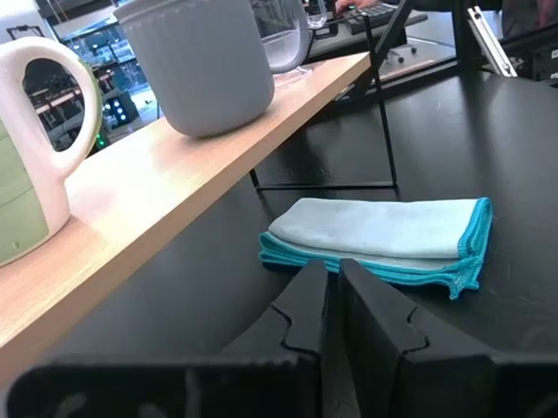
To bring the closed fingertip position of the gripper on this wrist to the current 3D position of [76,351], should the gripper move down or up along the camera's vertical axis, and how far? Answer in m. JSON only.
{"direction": "down", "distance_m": 0.113}

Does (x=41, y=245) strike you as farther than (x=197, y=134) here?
No

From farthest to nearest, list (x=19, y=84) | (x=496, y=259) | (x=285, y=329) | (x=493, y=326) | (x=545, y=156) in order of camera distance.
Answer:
(x=545, y=156) → (x=496, y=259) → (x=493, y=326) → (x=19, y=84) → (x=285, y=329)

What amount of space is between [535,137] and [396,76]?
400 millimetres

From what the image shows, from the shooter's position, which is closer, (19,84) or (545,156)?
(19,84)

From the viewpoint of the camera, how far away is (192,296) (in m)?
0.370

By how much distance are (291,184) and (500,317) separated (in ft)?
1.065

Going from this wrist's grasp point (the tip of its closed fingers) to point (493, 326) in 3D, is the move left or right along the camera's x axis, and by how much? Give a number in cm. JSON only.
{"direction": "right", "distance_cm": 12.0}

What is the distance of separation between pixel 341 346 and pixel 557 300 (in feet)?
0.470

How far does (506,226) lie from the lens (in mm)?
301

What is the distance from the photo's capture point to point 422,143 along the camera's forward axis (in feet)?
1.598

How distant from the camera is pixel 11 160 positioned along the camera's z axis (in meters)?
0.172

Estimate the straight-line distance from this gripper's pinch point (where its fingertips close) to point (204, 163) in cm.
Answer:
13.6

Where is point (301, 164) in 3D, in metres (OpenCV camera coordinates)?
(0.034, -0.067, 0.562)

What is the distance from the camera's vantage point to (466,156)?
1.382 ft

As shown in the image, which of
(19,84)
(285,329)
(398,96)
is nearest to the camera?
(285,329)

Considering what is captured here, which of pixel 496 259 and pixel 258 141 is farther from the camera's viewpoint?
pixel 496 259

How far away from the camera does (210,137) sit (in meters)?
0.266

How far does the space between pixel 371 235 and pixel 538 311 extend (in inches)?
5.41

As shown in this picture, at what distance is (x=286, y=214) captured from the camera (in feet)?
1.358

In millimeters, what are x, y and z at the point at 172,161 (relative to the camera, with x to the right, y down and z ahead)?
(-68, -30, 245)

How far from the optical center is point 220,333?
31.2cm

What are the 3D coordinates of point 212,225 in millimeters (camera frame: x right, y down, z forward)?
(-85, 22, 489)

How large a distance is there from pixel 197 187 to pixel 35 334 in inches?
3.61

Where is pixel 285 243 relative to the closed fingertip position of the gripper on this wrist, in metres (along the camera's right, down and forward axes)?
(-0.009, 0.013, 0.256)

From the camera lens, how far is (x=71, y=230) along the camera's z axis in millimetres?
197

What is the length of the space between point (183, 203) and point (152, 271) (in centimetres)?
28.1
